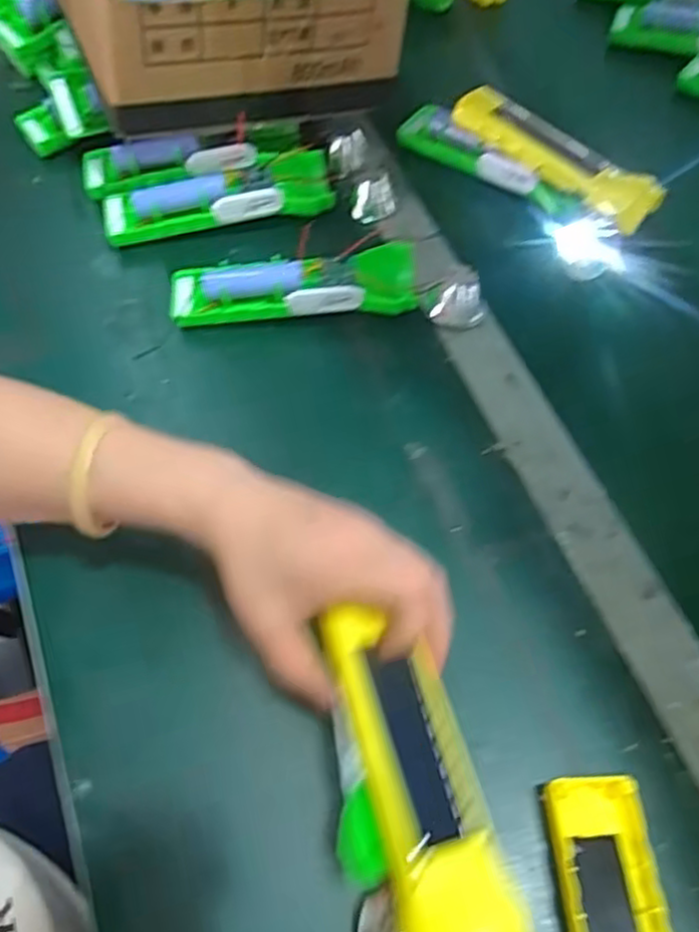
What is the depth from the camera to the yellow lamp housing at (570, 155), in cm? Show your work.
Edge pixels: (467, 92), (652, 213)
Physical size across the line of sight ≈ 16.5 cm
Size in the image = sqrt((652 - 467)^2 + (213 - 92)^2) = 221 px
Focal length ≈ 700 px
Distance = focal length * physical size / size in the image = 700 * 16.5 / 221 = 52.3 cm
